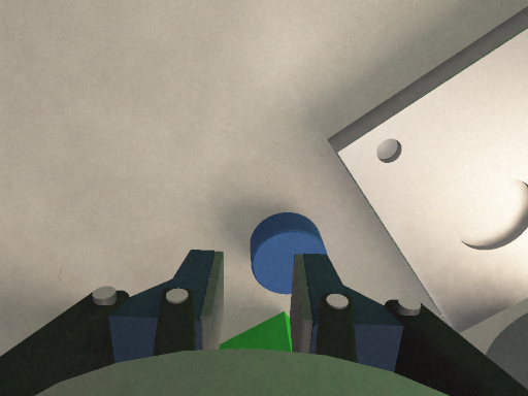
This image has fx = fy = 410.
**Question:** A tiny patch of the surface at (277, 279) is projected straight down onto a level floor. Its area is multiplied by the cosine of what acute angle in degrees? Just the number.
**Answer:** 0

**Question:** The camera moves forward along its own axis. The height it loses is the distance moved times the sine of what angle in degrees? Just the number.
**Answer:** 65

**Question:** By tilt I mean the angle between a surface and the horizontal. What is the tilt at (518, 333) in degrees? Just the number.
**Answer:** 89

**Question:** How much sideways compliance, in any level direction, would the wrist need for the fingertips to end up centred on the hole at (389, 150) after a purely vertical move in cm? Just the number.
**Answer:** 6.5

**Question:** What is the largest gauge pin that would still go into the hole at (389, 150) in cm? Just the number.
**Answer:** 1.2

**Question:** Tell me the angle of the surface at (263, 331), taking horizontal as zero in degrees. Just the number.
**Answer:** 90

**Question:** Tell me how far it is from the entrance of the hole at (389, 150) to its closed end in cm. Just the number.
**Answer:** 0.6

